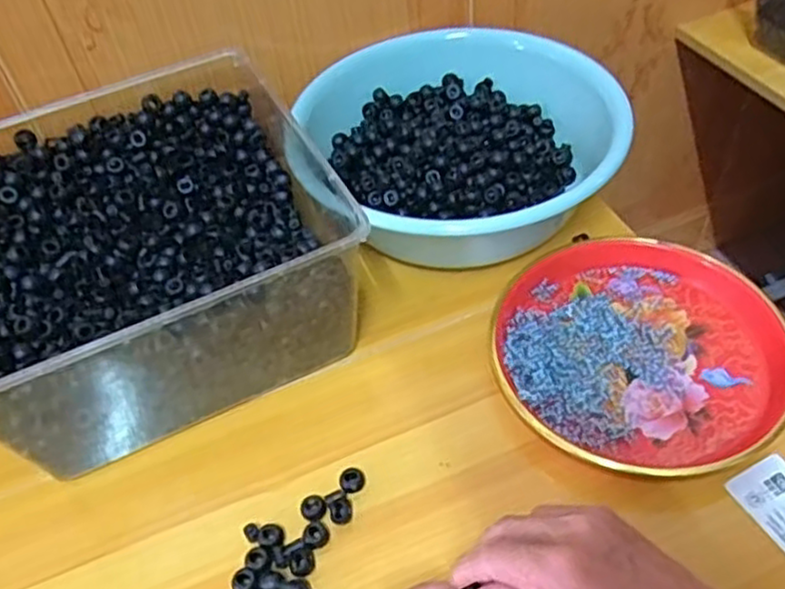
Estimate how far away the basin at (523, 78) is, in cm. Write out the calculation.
Endpoints: (293, 113), (634, 113)
Physical span: about 32.7 cm
Apparent span = 634 - 293 = 341 px
Focal length: about 720 px
Distance = focal length * physical span / apparent span = 720 * 32.7 / 341 = 69.0 cm
